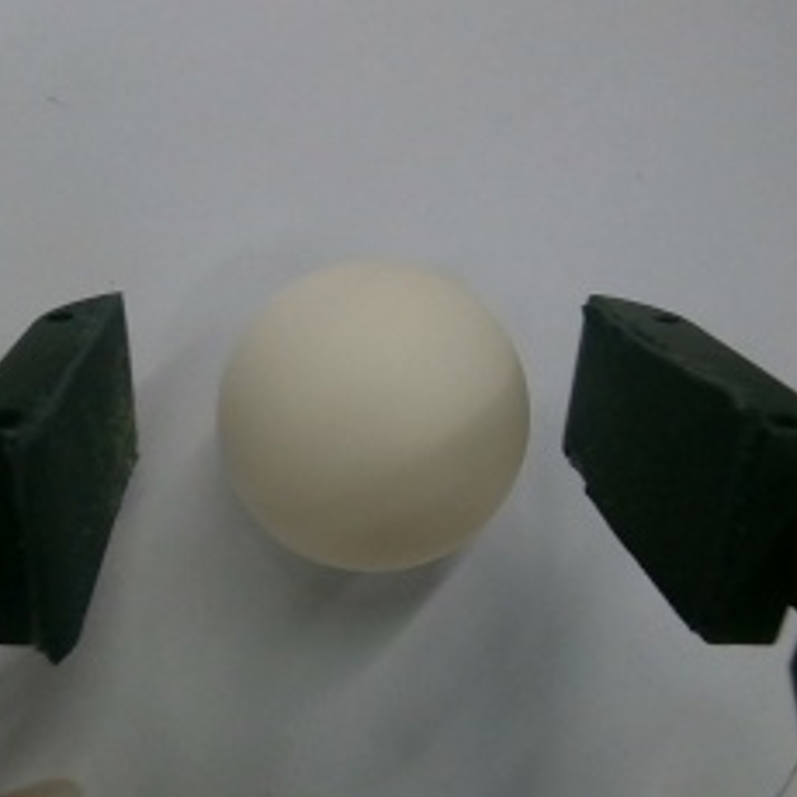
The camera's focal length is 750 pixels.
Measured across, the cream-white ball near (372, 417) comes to 0.038 m.
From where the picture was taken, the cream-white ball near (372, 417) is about 0.084 m away.
